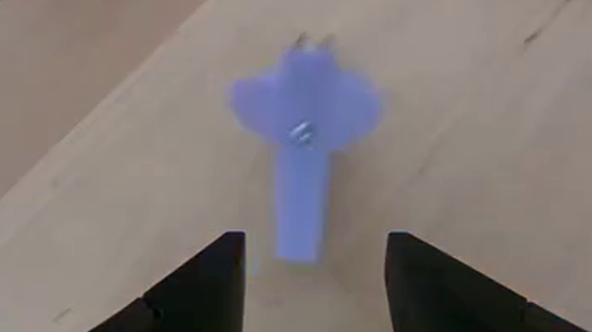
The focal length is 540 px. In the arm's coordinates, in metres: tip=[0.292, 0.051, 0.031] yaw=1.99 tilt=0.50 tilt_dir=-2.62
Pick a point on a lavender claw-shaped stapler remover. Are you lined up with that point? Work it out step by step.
Lavender claw-shaped stapler remover: pixel (301, 154)
Spot straight below the gripper: (310, 253)
Gap right in the picture ≈ -0.003 m
Gap up in the picture ≈ 0.026 m
Picture right, in the arm's axes = (cos(yaw), sin(yaw)) = (cos(1.99), sin(1.99)) = (-0.407, 0.913)
Picture up, in the arm's axes = (-sin(yaw), cos(yaw)) = (-0.913, -0.407)
Move = gap right × picture right + gap up × picture up = -0.003 × (-0.407, 0.913) + 0.026 × (-0.913, -0.407) = (-0.023, -0.013) m
New position = tip + move = (0.292, 0.051) + (-0.023, -0.013) = (0.269, 0.038) m
Length of the move = √((-0.023)² + (-0.013)²) = 0.026 m
Lined up (within 0.02 m)? 0.026 ≥ 0.02, so no
